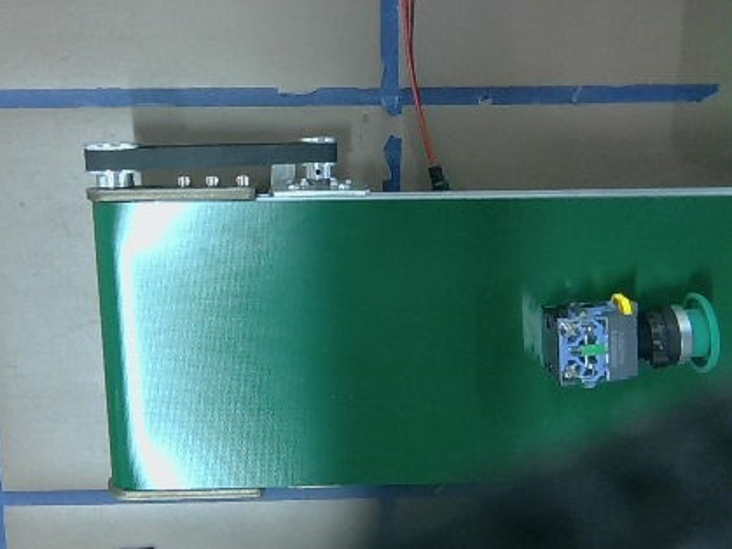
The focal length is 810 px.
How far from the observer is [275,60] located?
1.457 ft

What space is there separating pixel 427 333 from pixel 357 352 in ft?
0.12

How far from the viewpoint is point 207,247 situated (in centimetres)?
38.8

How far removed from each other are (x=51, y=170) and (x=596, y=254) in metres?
0.30

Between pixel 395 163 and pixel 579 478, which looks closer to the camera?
pixel 579 478

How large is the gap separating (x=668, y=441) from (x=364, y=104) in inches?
10.31

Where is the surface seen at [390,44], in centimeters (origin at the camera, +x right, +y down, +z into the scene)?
(1.3, -12.7, 44.7)

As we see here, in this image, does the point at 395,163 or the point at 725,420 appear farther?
the point at 395,163

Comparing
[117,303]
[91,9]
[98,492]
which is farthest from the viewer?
[98,492]

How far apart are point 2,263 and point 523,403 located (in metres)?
0.30

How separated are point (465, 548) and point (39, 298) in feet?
1.10

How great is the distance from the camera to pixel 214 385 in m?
0.40

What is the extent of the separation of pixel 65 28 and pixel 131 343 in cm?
17.8

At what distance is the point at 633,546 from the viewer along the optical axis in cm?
21.2

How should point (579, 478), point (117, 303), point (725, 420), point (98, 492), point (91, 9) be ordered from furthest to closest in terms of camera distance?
point (98, 492) → point (91, 9) → point (117, 303) → point (725, 420) → point (579, 478)

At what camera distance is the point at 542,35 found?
1.483ft

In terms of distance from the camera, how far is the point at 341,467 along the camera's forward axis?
417 mm

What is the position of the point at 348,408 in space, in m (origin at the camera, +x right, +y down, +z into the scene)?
(-0.009, 0.068, 0.410)

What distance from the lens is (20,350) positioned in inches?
18.48

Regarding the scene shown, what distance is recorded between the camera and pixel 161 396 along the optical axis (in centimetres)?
40.1

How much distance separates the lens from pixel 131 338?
394 millimetres

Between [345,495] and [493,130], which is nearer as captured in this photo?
[493,130]

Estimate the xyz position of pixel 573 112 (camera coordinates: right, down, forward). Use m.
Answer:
(0.118, -0.092, 0.463)
